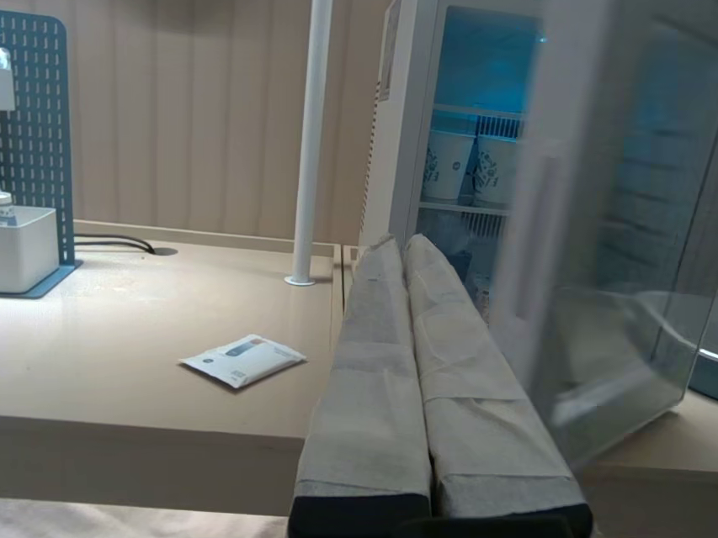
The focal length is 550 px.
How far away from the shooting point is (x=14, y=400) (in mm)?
534

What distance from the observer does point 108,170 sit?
1128mm

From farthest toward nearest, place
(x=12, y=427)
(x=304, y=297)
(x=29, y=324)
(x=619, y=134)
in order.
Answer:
(x=304, y=297)
(x=29, y=324)
(x=12, y=427)
(x=619, y=134)

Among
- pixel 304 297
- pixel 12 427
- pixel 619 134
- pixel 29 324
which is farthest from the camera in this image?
pixel 304 297

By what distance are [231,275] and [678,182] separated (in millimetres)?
730

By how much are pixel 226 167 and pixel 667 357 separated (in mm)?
876

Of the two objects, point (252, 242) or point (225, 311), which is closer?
point (225, 311)

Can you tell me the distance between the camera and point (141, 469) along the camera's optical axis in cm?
53.3

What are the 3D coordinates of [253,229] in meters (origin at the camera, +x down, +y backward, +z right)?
(-0.086, -1.186, -0.225)

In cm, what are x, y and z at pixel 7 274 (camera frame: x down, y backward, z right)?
(0.8, -77.5, -49.7)

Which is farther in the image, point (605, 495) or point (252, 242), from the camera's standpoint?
point (252, 242)

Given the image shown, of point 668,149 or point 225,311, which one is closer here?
point 668,149

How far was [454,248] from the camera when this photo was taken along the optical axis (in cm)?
80.1

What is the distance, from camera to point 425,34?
0.562 m

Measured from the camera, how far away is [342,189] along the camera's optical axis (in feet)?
3.830

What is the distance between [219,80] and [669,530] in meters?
1.026

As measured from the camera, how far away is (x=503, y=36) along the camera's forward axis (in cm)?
65.8

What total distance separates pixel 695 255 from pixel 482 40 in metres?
0.351

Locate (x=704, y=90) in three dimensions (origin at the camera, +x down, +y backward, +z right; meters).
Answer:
(-0.147, -0.458, 0.285)

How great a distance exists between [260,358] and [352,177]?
0.579m

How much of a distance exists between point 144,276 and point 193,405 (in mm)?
438

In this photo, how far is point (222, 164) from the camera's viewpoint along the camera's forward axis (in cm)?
114.3

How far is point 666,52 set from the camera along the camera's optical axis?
0.400 m
